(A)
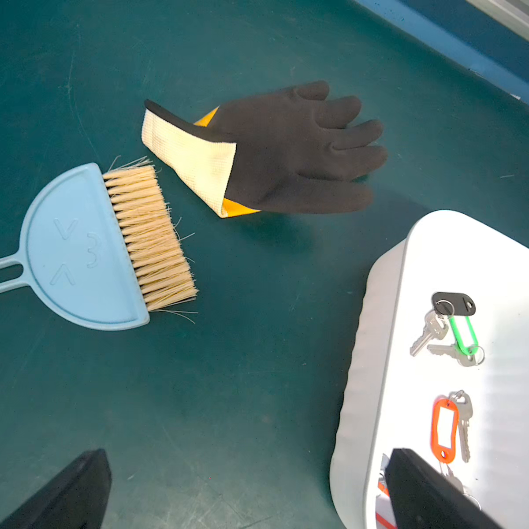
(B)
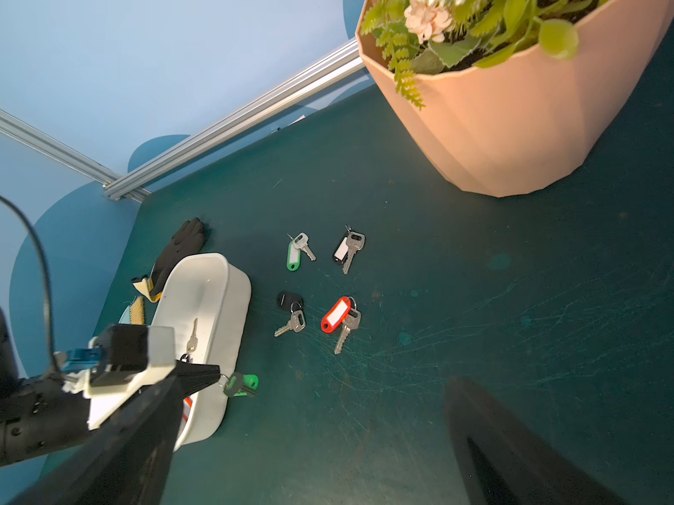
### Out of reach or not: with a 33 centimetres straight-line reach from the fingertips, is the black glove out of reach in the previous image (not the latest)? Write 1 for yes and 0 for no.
0

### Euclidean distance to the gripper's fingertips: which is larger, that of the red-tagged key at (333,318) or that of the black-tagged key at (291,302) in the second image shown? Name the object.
black-tagged key

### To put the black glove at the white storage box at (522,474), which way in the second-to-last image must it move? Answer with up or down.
down

